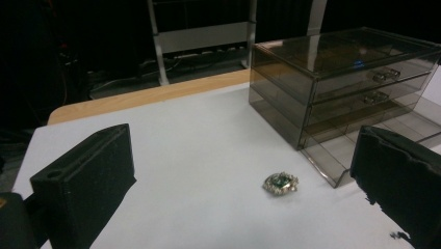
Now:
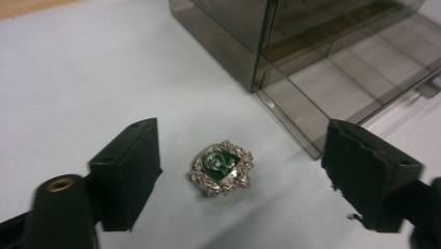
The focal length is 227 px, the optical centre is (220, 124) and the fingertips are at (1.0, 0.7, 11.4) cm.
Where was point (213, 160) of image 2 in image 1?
[277, 179]
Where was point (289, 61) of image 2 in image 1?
[321, 134]
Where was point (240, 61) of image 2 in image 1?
[291, 133]
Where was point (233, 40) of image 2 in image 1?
[288, 121]
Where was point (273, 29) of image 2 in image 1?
[310, 116]
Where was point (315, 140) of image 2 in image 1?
[335, 178]
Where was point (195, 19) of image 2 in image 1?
[263, 107]
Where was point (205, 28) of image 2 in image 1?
[270, 113]
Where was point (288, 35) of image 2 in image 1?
[321, 120]
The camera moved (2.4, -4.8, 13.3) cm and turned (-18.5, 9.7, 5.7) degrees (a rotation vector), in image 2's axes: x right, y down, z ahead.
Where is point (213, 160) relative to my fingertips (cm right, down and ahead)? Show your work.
Match in image 1: (277, 179)
Lens distortion: small
Corrected for the turn = (277, 179) rotated by (18.5, -9.7, -5.7) degrees = (238, 100)
Shift in y = 100 - 160 = -60 px
Pixels from centre = 100 - 124 = -24 px
Depth = (focal length * move down - pixels from centre * move ahead) / shift = (227 * (-4.8) - (-24) * 13.3) / (-60) = (-1089.6 - (-319.2)) / (-60) = -770.4 / (-60) = 12.8 cm
Right of the camera = (x - centre x) * depth / focal length = (213 - 220) * 12.8 / 227 = -0.4 cm
Down from the camera = (y - centre y) * depth / focal length = (160 - 124) * 12.8 / 227 = 2.0 cm
From the fingertips = (right, down, depth) - fingertips = (-0.4, 2.0, 12.8) - (1.0, 0.7, 11.4) = (-1.4, 1.3, 1.4) cm
Between the fingers? maybe
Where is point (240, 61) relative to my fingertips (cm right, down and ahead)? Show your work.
Match in image 1: (291, 133)
Lens distortion: small
Corrected for the turn = (291, 133) rotated by (18.5, -9.7, -5.7) degrees = (249, 54)
Shift in x = 249 - 240 = 9 px, too small to triangulate
Estimated depth: about 16.2 cm
Right of the camera = (x - centre x) * depth / focal length = (240 - 220) * 16.2 / 227 = 1.4 cm
Down from the camera = (y - centre y) * depth / focal length = (61 - 124) * 16.2 / 227 = -4.5 cm
From the fingertips = (right, down, depth) - fingertips = (1.4, -4.5, 16.2) - (1.0, 0.7, 11.4) = (0.4, -5.2, 4.8) cm
Between the fingers? no
